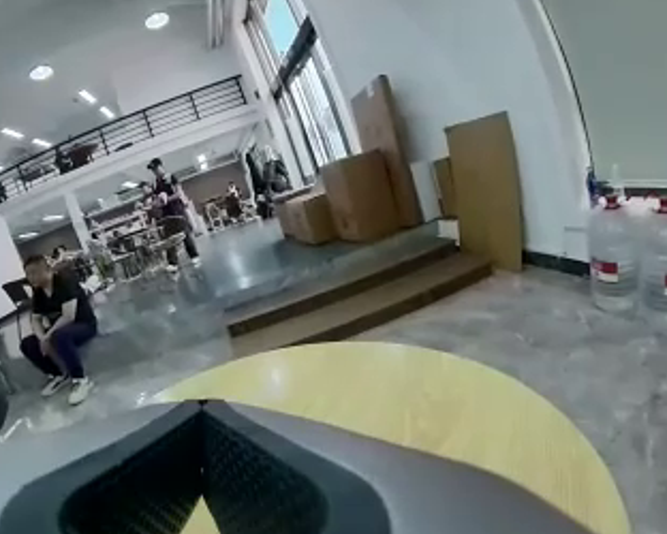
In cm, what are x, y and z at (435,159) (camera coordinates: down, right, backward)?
(-80.5, 80.7, -255.9)

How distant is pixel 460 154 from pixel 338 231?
1.179 m

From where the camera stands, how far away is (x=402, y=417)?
1.121 ft

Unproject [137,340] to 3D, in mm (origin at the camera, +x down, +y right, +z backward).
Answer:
(574, -1389, -2049)

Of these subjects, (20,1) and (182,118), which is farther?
(182,118)

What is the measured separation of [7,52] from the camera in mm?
1224

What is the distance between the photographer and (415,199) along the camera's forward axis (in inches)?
105.68

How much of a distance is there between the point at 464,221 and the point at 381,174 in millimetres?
735

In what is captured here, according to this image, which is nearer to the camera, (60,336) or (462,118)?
(60,336)

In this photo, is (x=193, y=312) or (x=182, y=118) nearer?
(x=193, y=312)

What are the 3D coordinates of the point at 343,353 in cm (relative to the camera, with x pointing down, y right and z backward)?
(12.3, 1.7, -47.7)

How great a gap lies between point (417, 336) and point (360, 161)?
1.452 meters

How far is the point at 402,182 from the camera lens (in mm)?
2658

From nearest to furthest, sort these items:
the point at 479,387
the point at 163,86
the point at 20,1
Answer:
the point at 479,387, the point at 20,1, the point at 163,86

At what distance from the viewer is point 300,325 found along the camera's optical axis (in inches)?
79.38

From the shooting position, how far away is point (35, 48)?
131.7cm

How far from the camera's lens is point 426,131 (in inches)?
98.70

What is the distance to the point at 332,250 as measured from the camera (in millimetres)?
2687

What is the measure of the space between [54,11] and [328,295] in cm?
281.0

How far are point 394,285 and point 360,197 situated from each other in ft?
2.558

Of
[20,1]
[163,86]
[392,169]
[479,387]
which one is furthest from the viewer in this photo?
[163,86]

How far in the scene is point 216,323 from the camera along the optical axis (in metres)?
2.245

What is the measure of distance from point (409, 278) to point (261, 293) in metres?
1.020
